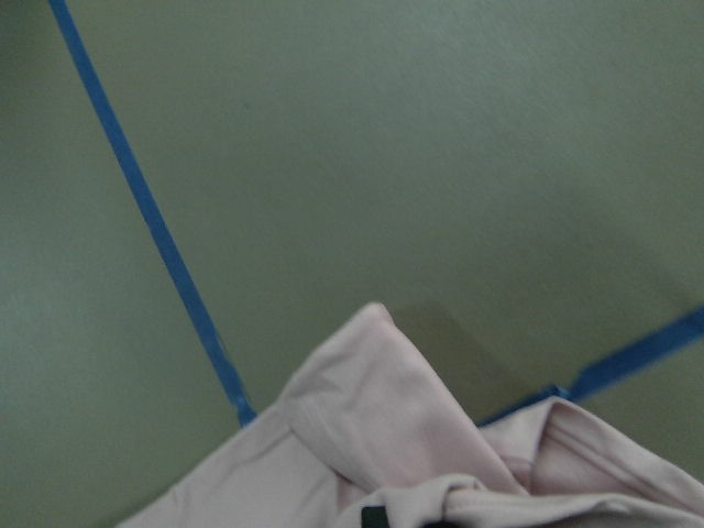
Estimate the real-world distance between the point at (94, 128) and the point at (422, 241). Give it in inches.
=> 7.8 in.
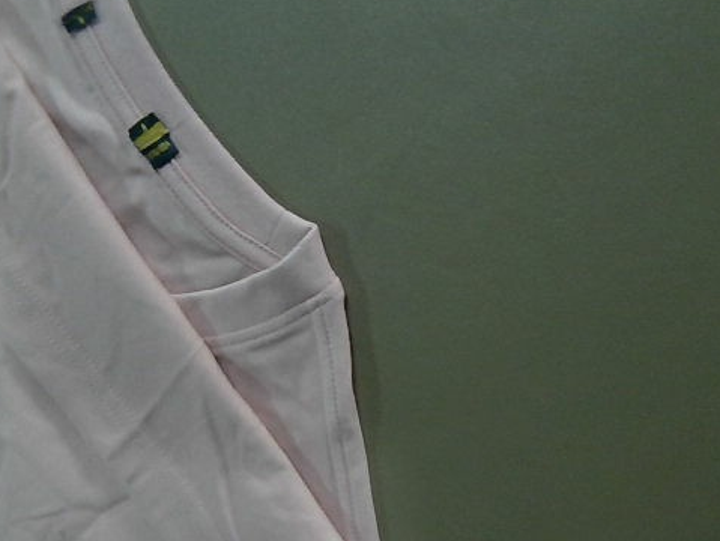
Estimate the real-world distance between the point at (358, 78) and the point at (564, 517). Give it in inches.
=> 6.2 in.
